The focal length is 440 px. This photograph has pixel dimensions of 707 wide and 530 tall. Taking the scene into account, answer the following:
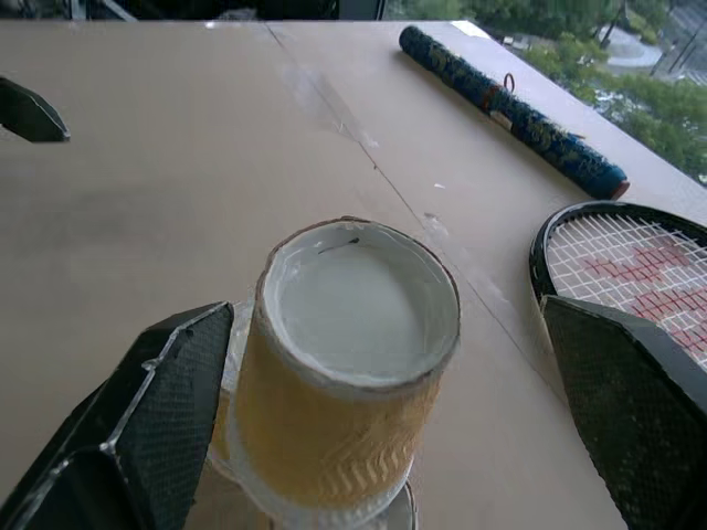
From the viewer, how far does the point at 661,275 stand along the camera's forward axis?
380 mm

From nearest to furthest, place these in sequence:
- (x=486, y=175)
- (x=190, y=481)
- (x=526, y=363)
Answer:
1. (x=190, y=481)
2. (x=526, y=363)
3. (x=486, y=175)

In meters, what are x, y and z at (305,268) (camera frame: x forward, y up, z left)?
(0.111, -0.001, 0.011)

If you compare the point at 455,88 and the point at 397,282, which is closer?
the point at 397,282

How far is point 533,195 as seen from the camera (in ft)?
1.478

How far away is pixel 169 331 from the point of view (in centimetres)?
7.4

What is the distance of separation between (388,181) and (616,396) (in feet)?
1.221

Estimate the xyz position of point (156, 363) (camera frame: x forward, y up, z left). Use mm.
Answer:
(66, -15, 29)

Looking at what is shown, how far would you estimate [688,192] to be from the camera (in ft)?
1.622

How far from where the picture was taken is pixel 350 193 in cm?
41.1

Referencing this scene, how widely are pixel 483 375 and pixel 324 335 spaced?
0.229m

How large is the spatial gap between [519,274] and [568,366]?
29.9 cm

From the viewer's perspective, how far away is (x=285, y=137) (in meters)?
0.457

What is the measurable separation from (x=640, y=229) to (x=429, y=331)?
41.4 centimetres

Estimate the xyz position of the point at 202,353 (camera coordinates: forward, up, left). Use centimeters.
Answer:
(8.3, -1.7, 2.8)

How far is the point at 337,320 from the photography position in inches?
4.24

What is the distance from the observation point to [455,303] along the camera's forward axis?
4.43 inches

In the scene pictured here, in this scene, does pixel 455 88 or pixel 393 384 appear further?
pixel 455 88

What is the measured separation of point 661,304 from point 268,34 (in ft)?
1.911

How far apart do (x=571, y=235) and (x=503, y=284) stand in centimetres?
9.9

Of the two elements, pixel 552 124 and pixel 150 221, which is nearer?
pixel 150 221

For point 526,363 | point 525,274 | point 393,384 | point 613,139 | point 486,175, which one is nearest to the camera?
point 393,384

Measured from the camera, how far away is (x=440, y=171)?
45.5 cm
